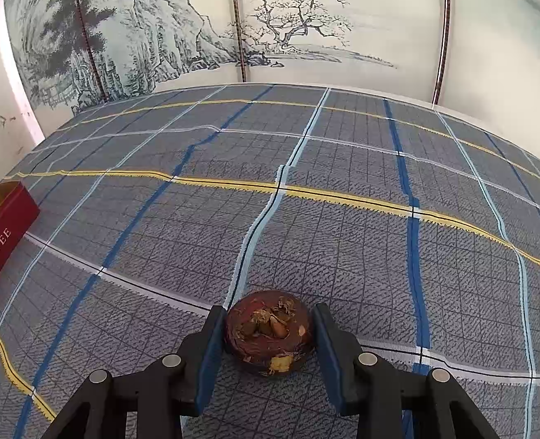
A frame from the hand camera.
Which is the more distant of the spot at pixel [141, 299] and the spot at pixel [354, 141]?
the spot at pixel [354, 141]
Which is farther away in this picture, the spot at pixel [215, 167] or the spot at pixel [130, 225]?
the spot at pixel [215, 167]
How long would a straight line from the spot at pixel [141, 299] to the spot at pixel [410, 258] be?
roughly 17.3 cm
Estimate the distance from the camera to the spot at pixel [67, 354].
roughly 10.5 cm
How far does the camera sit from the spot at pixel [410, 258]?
roughly 14.7 cm
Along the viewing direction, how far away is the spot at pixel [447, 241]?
roughly 15.5 cm
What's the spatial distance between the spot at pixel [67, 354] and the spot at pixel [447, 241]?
roughly 27.5 cm
